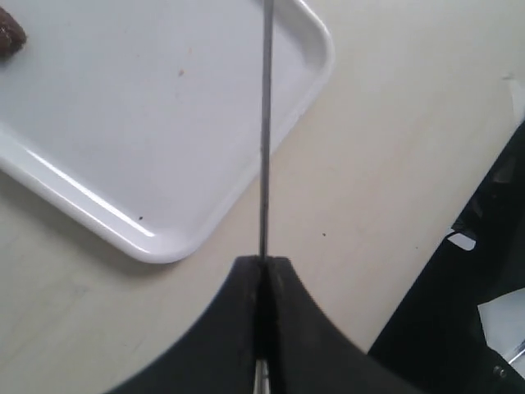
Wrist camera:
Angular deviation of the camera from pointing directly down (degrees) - 22 degrees
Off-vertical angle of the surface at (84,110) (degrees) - 89 degrees
